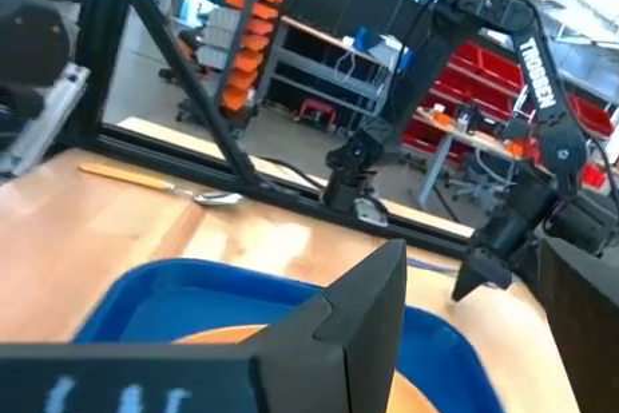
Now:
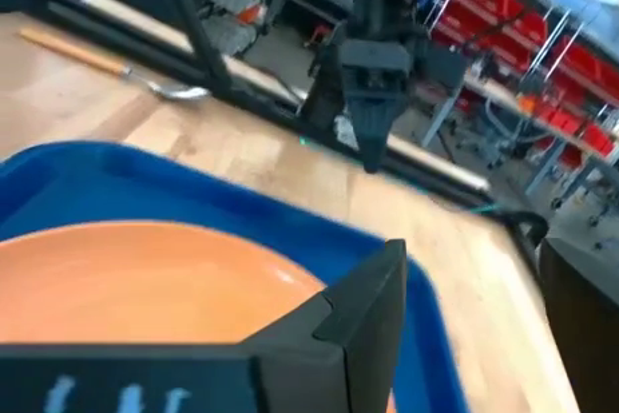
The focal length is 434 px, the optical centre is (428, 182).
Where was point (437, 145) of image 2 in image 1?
[435, 200]
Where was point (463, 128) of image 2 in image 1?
[456, 180]
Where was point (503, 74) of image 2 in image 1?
[489, 123]
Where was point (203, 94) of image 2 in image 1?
[240, 197]
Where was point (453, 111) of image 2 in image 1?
[446, 164]
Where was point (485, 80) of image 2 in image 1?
[473, 132]
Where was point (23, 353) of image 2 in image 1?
on the gripper
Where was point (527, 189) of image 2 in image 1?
hidden
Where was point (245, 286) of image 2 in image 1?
hidden
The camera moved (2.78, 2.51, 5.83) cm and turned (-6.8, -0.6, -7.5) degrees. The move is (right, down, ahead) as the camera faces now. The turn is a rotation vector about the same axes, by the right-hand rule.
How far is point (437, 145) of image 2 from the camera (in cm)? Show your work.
Match in image 1: (435, 200)
Lens distortion: small
Corrected for the turn = (435, 200) rotated by (6.8, 0.6, 7.5) degrees = (441, 150)
Disparity in y = 150 - 145 = 5 px, too small to triangulate
Depth ≈ 373.5 cm
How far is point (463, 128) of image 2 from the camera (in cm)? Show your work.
Match in image 1: (456, 180)
Lens distortion: small
Corrected for the turn = (456, 180) rotated by (6.8, 0.6, 7.5) degrees = (464, 132)
Disparity in y = 132 - 128 = 4 px, too small to triangulate
Depth ≈ 384.8 cm
